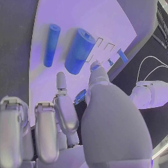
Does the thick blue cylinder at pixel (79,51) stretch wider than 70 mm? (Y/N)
N
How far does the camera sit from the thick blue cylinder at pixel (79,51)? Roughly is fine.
127 mm
